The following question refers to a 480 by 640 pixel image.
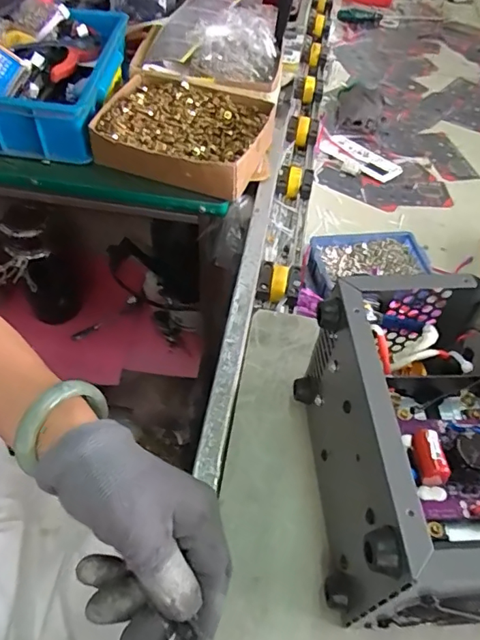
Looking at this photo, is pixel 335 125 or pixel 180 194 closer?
pixel 180 194

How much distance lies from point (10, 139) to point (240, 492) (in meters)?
0.548

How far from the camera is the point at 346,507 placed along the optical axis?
1.273 ft

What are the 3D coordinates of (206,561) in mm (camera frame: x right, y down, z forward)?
(-20, 140, 290)

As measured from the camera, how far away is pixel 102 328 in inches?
39.29

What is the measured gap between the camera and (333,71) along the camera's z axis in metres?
1.116

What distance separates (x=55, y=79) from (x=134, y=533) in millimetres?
639

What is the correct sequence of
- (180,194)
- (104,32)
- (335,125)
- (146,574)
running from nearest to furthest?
1. (146,574)
2. (180,194)
3. (104,32)
4. (335,125)

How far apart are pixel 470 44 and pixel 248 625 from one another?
138.8 cm

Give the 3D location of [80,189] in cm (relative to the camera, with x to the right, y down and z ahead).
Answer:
(-21.2, -17.4, 66.3)

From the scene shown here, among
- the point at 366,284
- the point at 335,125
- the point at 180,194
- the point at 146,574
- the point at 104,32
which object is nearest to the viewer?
the point at 146,574

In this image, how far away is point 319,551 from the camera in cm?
39.2

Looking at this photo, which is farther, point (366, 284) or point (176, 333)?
point (176, 333)

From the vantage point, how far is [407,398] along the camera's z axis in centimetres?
35.3

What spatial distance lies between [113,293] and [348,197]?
0.493m

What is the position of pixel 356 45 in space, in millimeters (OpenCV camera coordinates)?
(272, -642, 1165)

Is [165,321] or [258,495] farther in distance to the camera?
[165,321]

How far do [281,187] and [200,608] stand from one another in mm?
591

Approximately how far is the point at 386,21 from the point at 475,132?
0.513 m

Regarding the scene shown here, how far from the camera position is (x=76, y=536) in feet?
1.518

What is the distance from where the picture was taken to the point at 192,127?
27.10 inches

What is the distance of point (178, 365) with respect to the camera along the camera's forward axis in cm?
97.0

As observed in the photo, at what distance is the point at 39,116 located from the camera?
62.7 cm
